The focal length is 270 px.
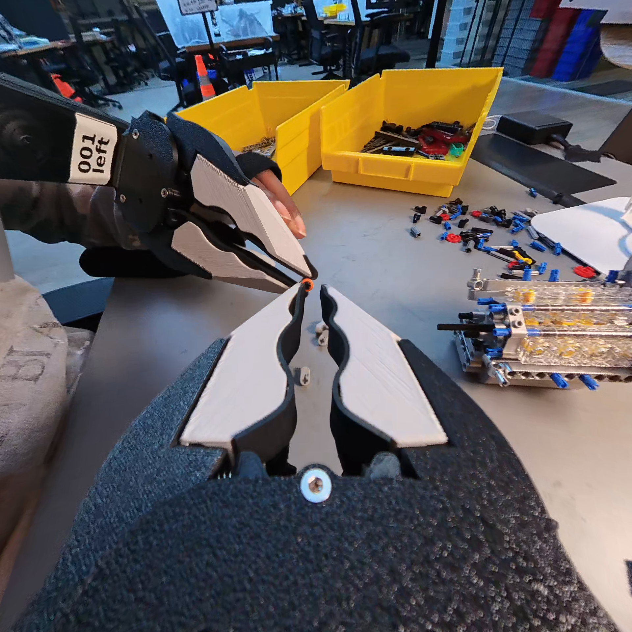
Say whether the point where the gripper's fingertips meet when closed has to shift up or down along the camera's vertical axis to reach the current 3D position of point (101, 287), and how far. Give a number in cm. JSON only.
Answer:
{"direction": "up", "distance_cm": 3.3}

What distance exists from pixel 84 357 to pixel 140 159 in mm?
196

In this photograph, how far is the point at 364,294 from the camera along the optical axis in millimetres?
275

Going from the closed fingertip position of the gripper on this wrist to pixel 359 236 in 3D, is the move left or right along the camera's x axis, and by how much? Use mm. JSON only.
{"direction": "right", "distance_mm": 56}

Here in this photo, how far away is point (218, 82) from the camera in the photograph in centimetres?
215.2

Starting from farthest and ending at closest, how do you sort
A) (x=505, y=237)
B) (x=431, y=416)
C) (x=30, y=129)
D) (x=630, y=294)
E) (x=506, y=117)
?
(x=506, y=117)
(x=505, y=237)
(x=630, y=294)
(x=30, y=129)
(x=431, y=416)

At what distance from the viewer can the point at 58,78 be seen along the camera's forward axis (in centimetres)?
347.5

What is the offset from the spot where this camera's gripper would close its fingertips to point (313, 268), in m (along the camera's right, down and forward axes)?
(-0.001, -0.014, 0.006)

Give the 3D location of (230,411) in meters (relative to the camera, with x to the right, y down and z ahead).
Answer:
(-0.023, 0.025, 0.071)

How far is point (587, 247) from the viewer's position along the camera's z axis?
0.942 ft

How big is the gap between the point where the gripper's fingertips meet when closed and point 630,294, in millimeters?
188

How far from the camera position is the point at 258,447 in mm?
67

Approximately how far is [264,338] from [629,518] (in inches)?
8.80

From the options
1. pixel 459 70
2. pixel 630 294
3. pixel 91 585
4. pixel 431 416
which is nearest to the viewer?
pixel 91 585

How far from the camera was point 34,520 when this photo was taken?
0.168m

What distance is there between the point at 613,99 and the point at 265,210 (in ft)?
15.693

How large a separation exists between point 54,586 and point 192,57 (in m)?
3.214

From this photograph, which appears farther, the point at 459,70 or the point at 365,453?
the point at 459,70

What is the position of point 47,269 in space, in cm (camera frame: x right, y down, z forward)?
(-156.6, -27.1, 154.5)

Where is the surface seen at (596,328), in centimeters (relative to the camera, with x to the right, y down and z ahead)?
(16.6, 0.7, 15.7)

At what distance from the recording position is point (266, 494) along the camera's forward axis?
1.98 inches

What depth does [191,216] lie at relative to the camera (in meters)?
0.177

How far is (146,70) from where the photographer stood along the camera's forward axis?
4447 mm

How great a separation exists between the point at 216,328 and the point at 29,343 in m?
0.142

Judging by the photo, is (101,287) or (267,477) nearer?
(267,477)

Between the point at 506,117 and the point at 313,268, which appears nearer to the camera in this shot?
the point at 313,268

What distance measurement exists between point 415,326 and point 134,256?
33.6 cm
